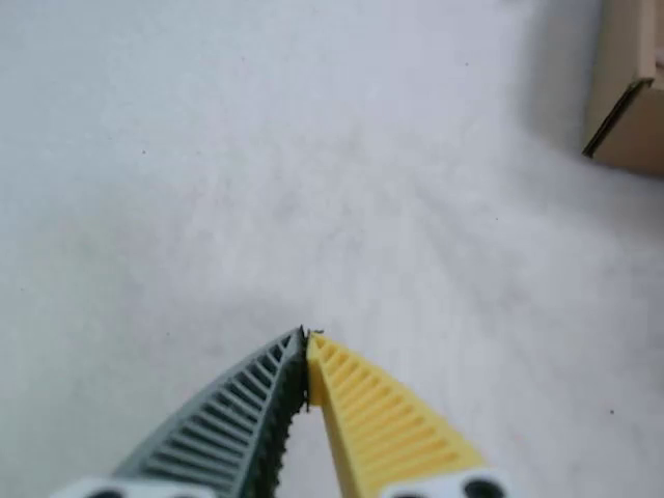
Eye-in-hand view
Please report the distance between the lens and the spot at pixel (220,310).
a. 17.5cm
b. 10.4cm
a
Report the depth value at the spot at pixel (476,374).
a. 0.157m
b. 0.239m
a
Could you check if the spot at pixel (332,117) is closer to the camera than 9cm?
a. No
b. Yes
a
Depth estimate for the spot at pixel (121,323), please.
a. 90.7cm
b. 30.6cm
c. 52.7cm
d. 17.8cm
d
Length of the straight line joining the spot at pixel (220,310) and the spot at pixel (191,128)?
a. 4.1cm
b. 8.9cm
b
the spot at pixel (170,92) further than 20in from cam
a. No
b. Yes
a
